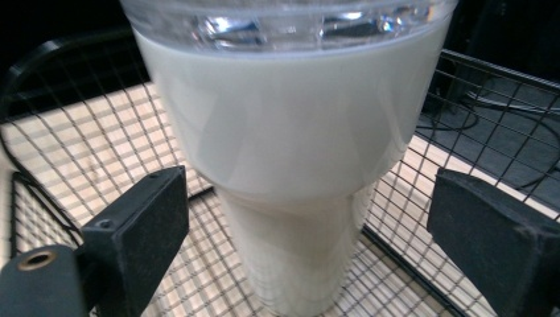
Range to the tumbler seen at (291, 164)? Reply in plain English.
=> Depth: 7.9 cm.
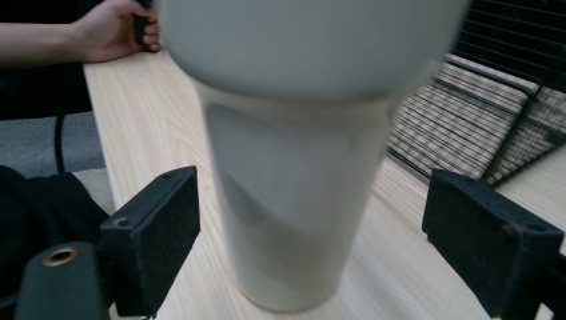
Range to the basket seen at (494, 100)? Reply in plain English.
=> Depth: 40.1 cm.
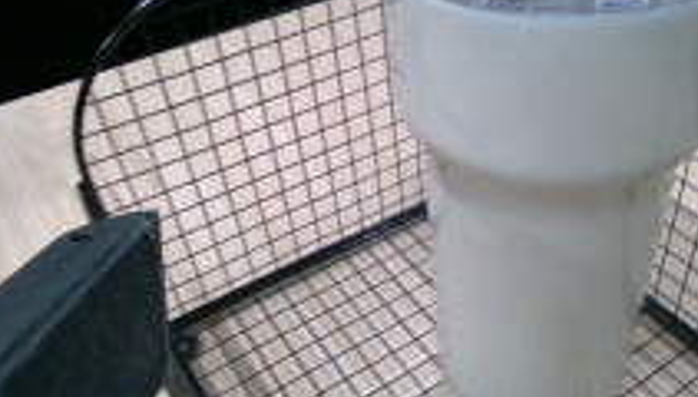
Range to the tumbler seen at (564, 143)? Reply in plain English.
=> Depth: 17.3 cm.
